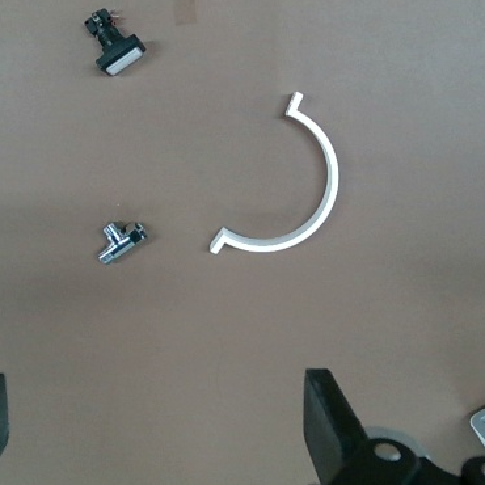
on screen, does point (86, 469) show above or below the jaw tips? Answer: below
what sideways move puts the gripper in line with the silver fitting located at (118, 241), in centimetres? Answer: 6.8 to the left
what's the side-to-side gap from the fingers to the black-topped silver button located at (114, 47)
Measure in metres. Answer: 0.067 to the left
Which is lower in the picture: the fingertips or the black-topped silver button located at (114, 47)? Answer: the fingertips
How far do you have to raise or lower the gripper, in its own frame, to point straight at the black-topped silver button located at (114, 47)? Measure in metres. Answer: 0.175 up
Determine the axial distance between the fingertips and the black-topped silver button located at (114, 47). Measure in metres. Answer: 0.365
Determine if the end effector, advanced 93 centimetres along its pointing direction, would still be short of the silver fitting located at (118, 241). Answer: nope
